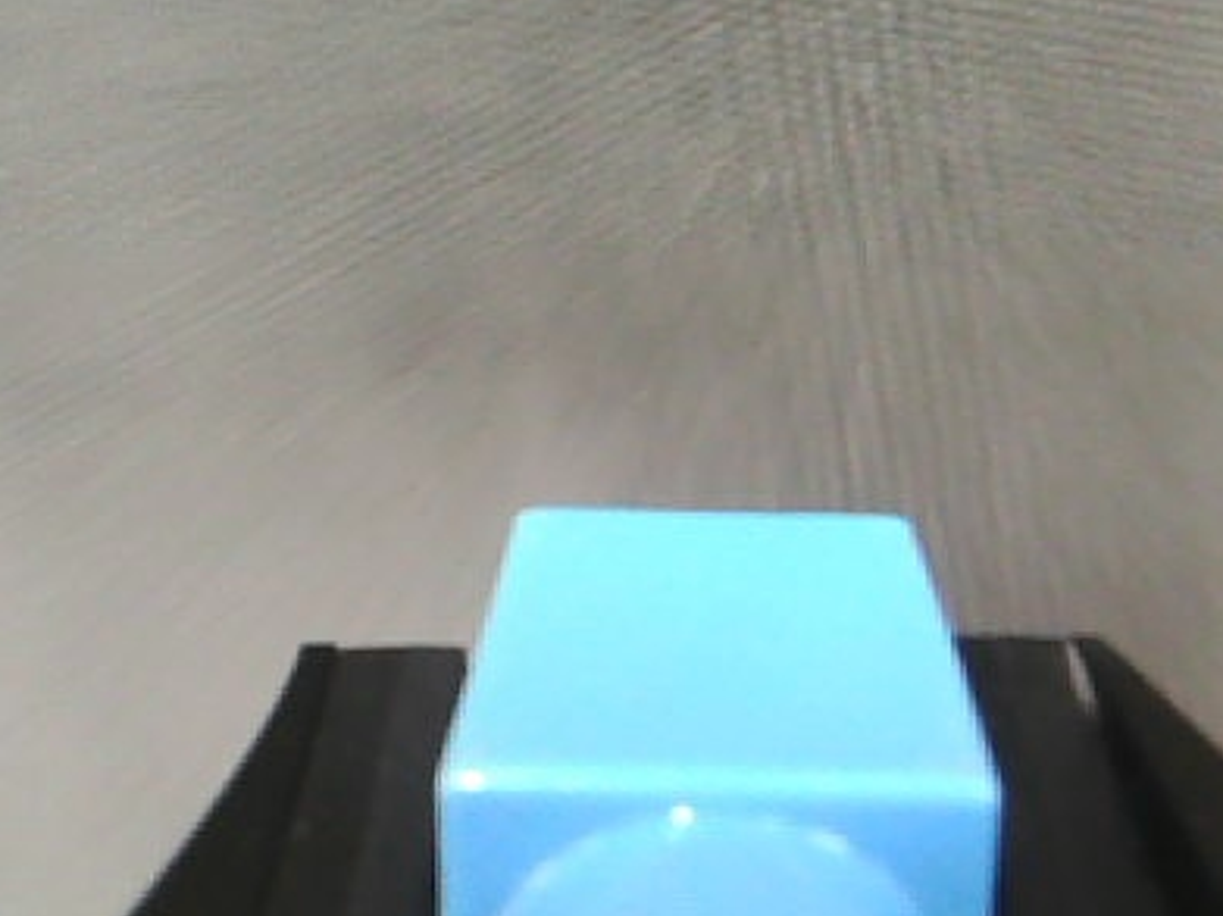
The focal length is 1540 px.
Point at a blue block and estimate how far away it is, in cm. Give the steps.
Pixel: (720, 789)
Edge pixels: (442, 825), (996, 825)
Apparent span = 996 - 442 = 554 px
True span ~ 2.9 cm
Distance from the camera = focal length * true span / apparent span = 1540 * 2.9 / 554 = 8.1 cm
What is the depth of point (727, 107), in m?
0.152
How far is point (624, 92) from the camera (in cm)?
15.1
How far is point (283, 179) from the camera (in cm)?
15.6
